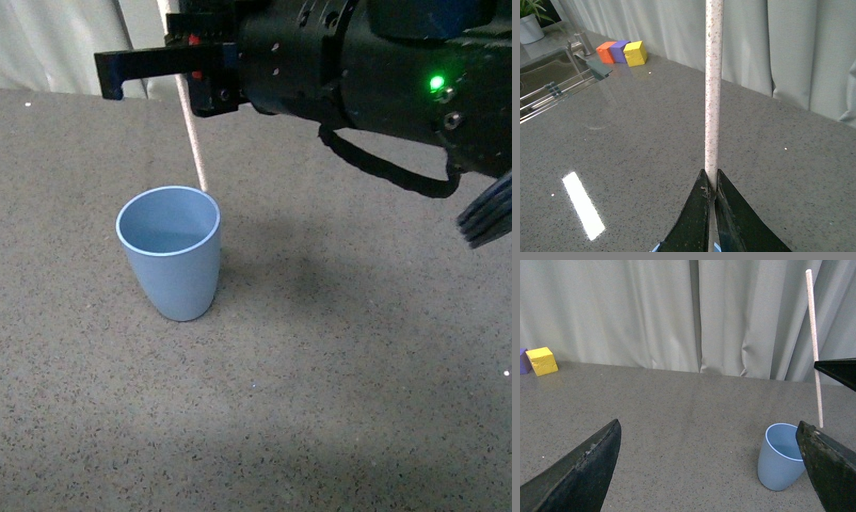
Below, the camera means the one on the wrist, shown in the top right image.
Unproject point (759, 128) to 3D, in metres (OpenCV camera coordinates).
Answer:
(0.140, 0.000, 0.414)

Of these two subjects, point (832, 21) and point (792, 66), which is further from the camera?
point (792, 66)

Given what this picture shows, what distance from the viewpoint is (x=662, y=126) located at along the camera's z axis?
47.3 centimetres

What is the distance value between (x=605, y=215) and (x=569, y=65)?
2.721ft

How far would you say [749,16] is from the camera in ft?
1.281

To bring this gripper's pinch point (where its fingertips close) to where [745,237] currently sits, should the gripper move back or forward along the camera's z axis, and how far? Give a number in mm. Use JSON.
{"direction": "back", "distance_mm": 39}

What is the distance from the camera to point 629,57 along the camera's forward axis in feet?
2.373

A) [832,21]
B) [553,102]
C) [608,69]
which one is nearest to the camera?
[832,21]

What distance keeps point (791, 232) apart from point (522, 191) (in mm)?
494

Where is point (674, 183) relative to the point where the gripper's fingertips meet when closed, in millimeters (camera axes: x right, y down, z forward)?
(-32, 72, 259)

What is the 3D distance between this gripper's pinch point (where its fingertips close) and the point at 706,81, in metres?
0.046

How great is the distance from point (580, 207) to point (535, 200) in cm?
10.7

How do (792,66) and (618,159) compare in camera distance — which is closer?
(792,66)

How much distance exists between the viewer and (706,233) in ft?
0.208

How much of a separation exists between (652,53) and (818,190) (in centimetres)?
69.5

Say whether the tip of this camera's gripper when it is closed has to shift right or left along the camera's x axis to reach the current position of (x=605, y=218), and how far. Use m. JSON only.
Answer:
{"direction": "left", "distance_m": 0.141}

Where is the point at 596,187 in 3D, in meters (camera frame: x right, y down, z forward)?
(-0.172, 0.109, 0.387)

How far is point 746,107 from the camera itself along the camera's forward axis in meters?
0.466

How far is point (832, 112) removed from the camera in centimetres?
39.9

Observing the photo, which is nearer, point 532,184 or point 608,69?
point 532,184

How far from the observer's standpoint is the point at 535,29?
1.202 meters

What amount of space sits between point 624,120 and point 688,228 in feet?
1.589

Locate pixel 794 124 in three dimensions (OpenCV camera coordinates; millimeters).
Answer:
(207, -8, 404)

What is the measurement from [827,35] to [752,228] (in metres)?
0.387

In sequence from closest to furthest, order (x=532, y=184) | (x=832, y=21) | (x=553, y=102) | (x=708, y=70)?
(x=708, y=70), (x=832, y=21), (x=532, y=184), (x=553, y=102)

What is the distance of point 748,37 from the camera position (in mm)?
430

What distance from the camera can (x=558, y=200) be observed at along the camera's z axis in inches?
15.07
